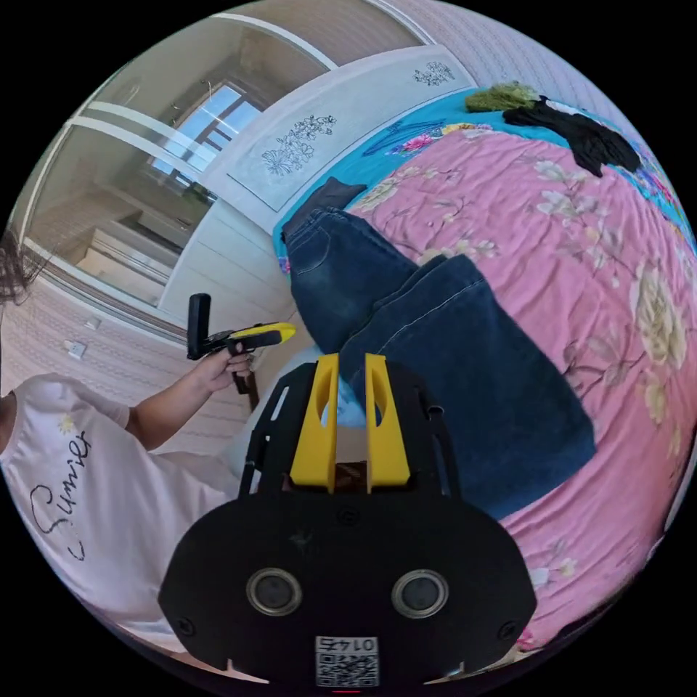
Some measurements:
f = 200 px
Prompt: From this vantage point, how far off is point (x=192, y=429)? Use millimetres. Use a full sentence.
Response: Looking through the camera, point (x=192, y=429) is about 1282 mm away.

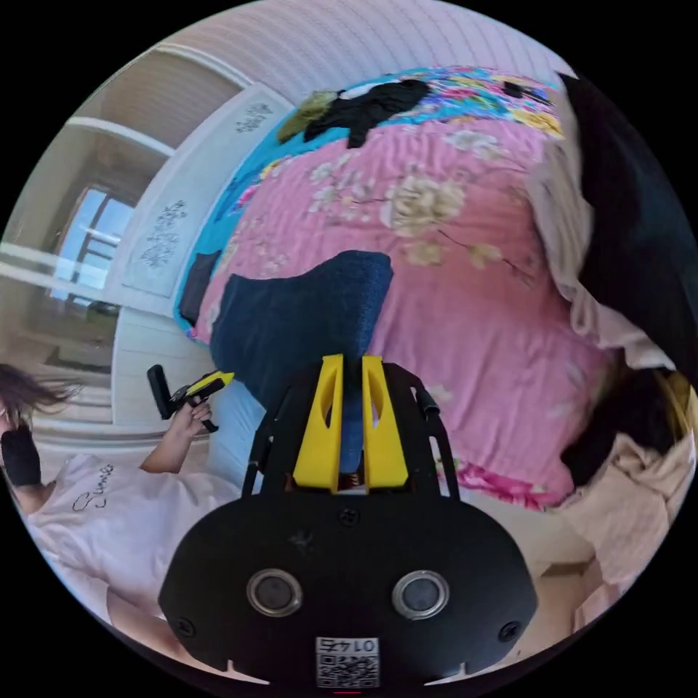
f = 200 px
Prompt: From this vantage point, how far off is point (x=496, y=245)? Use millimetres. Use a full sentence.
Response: Looking through the camera, point (x=496, y=245) is about 284 mm away.

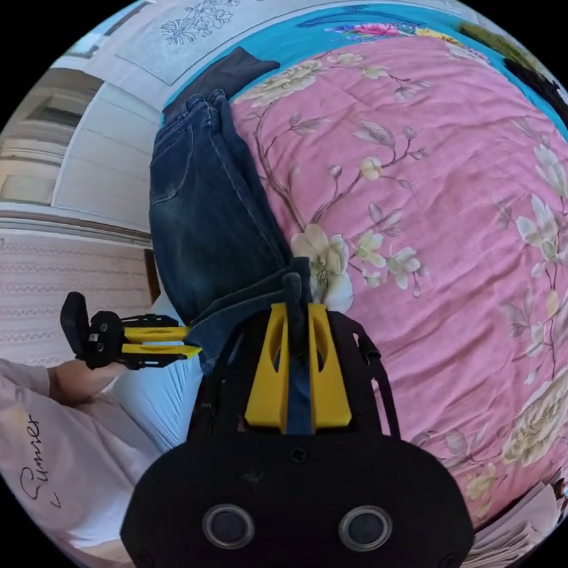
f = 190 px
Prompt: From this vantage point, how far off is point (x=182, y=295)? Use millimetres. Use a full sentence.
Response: Looking through the camera, point (x=182, y=295) is about 364 mm away.

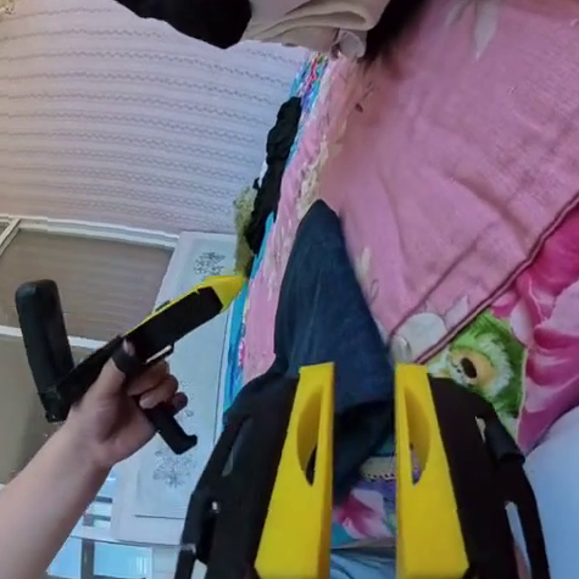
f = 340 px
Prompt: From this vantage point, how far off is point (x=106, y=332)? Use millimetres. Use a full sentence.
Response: Looking through the camera, point (x=106, y=332) is about 2940 mm away.

